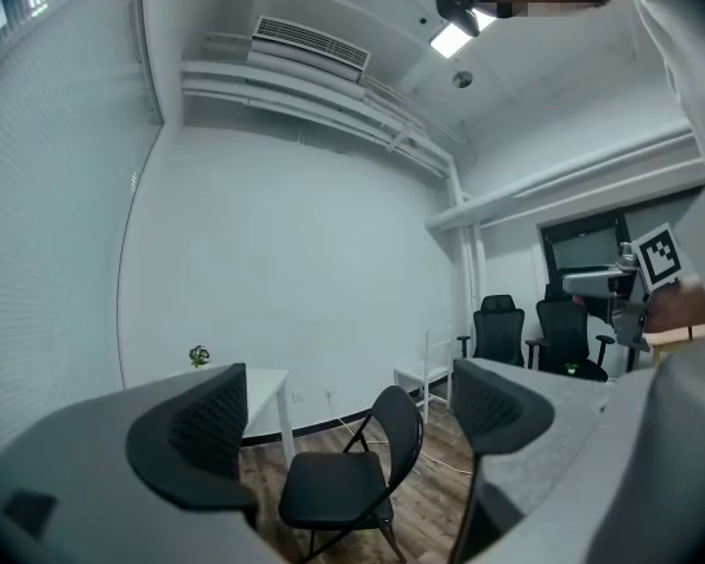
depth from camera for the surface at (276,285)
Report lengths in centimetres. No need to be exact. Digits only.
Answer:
145
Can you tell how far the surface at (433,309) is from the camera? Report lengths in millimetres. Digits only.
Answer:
2291
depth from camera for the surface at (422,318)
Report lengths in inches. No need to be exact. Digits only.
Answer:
85
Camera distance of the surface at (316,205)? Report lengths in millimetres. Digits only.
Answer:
1687
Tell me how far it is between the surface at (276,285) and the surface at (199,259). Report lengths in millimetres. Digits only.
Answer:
601
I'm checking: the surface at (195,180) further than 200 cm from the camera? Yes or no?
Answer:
no
